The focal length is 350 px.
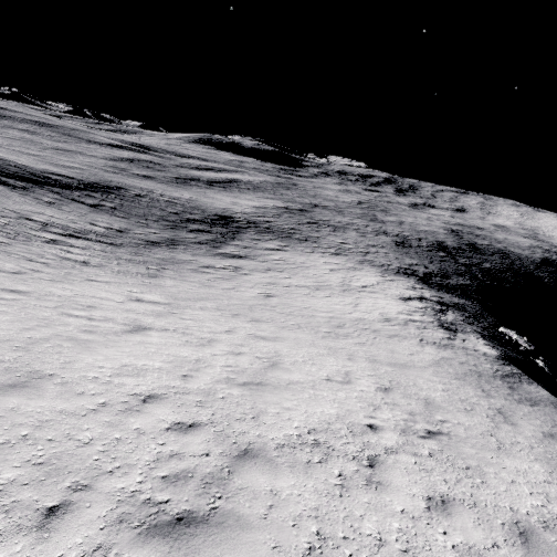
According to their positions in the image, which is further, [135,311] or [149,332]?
[135,311]

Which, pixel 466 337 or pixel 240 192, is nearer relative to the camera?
pixel 466 337

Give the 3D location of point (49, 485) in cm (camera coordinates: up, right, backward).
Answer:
(-242, -271, -422)

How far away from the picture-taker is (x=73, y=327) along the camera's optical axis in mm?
9259

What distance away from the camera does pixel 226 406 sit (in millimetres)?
7174

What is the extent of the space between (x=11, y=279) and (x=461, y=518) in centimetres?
1386

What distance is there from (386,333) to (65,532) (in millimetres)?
14361

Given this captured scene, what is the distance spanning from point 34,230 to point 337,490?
21.6m

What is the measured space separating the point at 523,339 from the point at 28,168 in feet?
144

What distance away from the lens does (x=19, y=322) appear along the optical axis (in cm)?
859

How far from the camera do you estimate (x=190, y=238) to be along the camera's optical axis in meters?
29.9

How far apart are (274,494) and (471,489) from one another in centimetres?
356

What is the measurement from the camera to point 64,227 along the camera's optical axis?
22.2m

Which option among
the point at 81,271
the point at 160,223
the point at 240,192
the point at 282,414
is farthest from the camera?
the point at 240,192

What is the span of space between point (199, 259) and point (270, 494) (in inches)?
819

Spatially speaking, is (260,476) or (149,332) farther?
(149,332)

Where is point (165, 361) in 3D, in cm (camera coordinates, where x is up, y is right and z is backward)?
(-200, -277, -862)

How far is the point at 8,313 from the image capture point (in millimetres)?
8932

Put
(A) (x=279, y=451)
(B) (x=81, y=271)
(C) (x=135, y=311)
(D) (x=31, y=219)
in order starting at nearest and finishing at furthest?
(A) (x=279, y=451) < (C) (x=135, y=311) < (B) (x=81, y=271) < (D) (x=31, y=219)

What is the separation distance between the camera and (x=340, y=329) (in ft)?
51.0

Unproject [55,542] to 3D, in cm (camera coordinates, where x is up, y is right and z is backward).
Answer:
(-259, -221, -359)

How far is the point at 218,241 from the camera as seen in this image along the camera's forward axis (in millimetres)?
30883

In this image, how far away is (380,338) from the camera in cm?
1532
